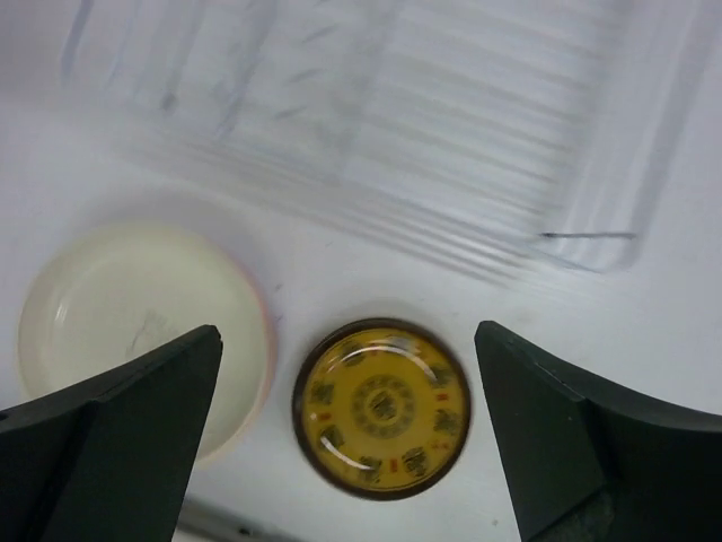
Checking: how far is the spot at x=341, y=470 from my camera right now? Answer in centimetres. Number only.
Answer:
37.5
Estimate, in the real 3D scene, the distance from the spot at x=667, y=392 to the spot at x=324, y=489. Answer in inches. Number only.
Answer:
12.5
